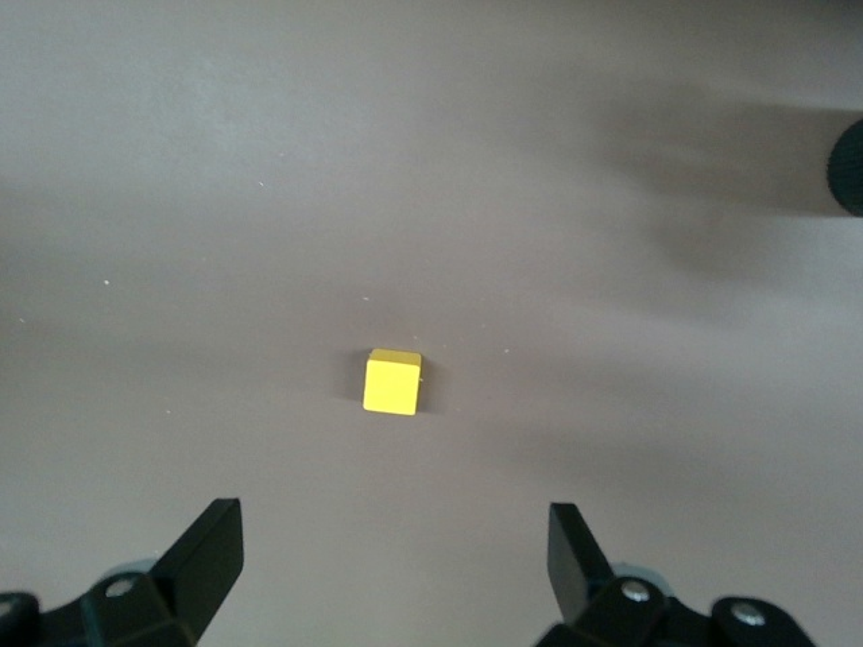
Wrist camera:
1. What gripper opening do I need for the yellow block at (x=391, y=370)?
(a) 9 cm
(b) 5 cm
b
